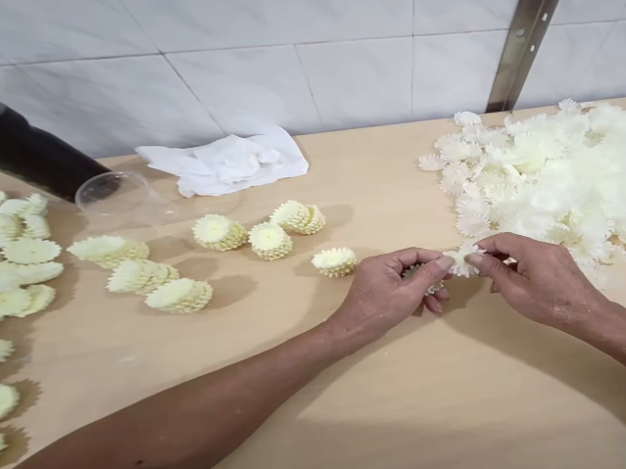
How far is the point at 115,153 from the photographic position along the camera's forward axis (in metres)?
0.570

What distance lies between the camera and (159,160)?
0.484 meters

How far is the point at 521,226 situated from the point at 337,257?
210 mm

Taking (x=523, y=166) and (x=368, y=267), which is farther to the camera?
(x=523, y=166)

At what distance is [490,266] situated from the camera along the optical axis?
25.2 cm

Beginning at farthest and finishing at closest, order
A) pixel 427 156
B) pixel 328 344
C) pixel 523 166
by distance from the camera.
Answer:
1. pixel 427 156
2. pixel 523 166
3. pixel 328 344

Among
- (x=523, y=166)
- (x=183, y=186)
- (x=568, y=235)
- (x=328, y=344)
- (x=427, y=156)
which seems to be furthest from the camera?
(x=183, y=186)

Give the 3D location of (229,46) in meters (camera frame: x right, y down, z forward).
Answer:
(-0.092, -0.292, 0.406)

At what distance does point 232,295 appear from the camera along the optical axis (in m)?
0.386

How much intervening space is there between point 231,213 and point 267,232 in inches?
4.11

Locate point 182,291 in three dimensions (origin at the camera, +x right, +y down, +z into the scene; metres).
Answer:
(-0.119, 0.073, 0.355)

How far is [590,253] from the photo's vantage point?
27.9 cm

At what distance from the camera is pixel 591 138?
1.124 feet

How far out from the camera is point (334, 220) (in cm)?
40.8

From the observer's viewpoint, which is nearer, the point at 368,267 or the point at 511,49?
the point at 368,267

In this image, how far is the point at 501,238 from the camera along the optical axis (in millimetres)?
249

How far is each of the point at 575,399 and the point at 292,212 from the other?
14.66 inches

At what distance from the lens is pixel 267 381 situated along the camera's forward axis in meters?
0.269

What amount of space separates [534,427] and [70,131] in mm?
715

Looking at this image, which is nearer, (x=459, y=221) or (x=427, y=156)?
(x=459, y=221)

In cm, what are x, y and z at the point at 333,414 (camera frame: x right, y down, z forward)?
(1.9, 21.4, 28.8)

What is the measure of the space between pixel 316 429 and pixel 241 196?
1.184 ft

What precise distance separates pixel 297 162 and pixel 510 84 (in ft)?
1.220
